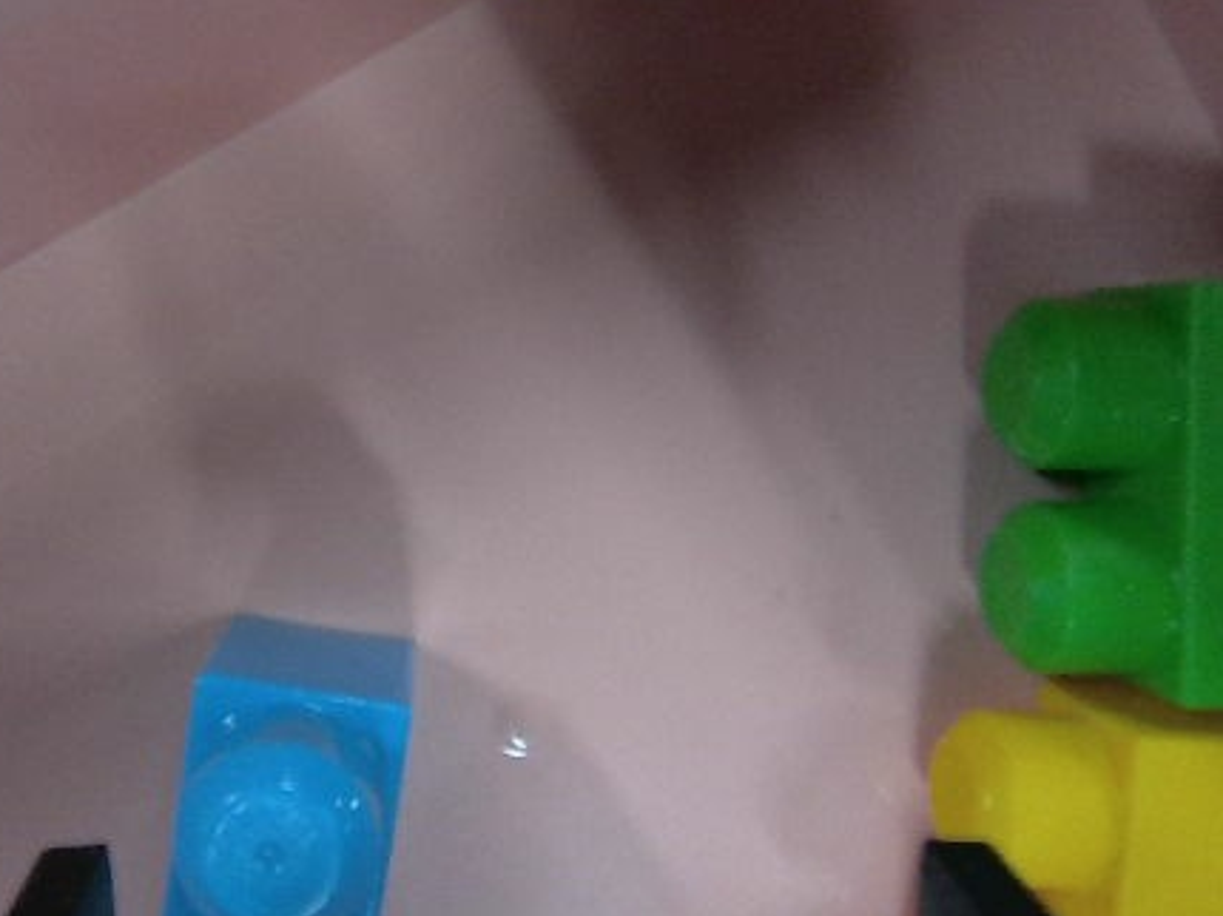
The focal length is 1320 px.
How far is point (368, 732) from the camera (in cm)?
19.4
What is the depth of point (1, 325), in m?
0.226
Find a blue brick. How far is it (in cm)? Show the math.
Position in the image: (302, 712)
Endpoints: (174, 834), (385, 865)
Apparent size = sqrt((385 - 174)^2 + (865 - 834)^2) = 213 px
Real size ≈ 2.9 cm
Depth = focal length * real size / apparent size = 1320 * 2.9 / 213 = 18.0 cm
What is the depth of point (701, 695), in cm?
23.0
